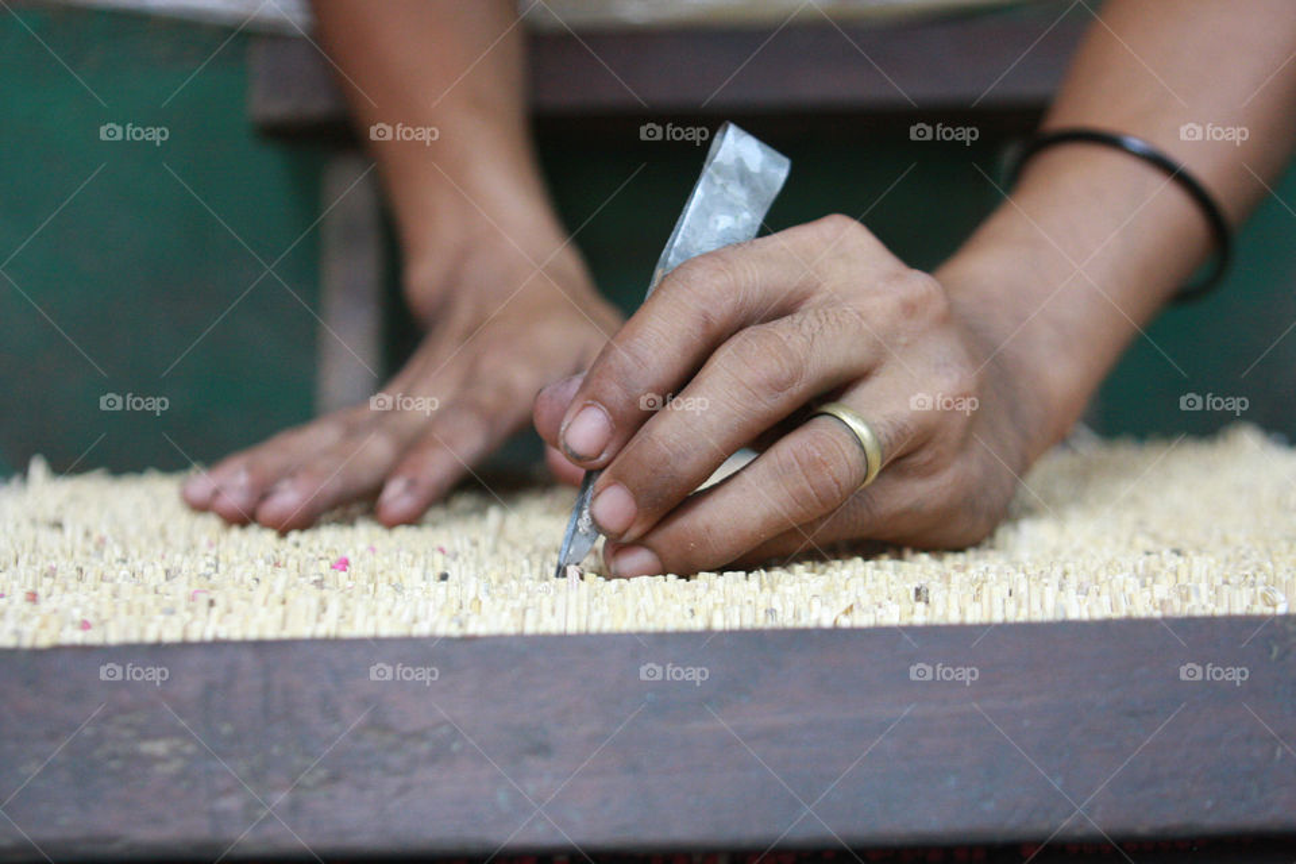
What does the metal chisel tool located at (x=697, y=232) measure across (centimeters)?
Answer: 2.0 cm
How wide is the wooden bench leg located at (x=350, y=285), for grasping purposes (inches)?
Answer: 1.1 in
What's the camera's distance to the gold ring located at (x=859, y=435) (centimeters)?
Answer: 31.4 cm
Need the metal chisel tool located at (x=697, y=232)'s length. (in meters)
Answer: 0.113 m
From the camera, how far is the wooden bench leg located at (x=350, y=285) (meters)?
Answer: 0.614 m
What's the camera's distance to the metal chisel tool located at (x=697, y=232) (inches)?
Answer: 13.3 in
